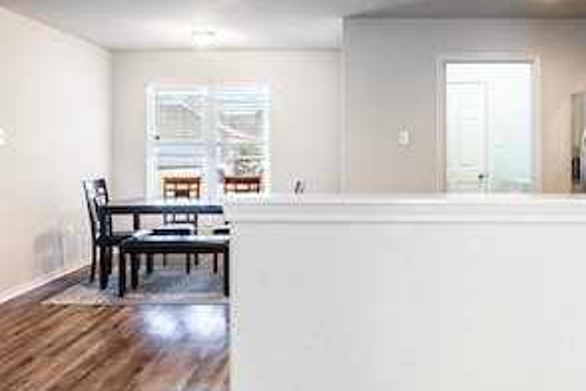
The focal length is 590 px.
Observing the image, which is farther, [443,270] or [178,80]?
[178,80]

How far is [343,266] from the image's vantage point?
1768mm

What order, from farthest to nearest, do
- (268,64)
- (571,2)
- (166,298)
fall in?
(268,64) > (166,298) > (571,2)

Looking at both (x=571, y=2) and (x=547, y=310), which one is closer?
(x=547, y=310)

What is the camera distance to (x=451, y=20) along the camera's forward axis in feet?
16.3

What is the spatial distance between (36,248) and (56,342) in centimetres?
183

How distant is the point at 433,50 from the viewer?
5.03 metres

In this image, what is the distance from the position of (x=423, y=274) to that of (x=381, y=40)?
370cm

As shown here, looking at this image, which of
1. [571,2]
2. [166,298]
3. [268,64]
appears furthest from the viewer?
[268,64]

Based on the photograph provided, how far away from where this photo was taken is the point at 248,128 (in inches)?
276

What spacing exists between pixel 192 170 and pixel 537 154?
3914 mm

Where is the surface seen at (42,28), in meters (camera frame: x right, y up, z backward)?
(-2.22, 1.52, -5.47)

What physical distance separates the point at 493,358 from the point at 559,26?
13.4 ft

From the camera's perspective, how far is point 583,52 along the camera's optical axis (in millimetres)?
4869

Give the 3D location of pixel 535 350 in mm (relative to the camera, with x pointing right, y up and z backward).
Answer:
(727, -457, -1732)

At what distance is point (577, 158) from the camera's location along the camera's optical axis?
4903 mm

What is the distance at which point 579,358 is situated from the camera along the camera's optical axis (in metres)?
1.72

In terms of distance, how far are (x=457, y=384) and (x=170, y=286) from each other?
13.1 ft

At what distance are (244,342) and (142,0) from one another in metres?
3.43

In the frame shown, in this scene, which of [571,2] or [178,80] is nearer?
[571,2]

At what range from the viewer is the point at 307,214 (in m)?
1.76

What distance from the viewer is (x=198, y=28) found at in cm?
554

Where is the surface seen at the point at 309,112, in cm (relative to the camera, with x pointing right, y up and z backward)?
(23, 98, -688)
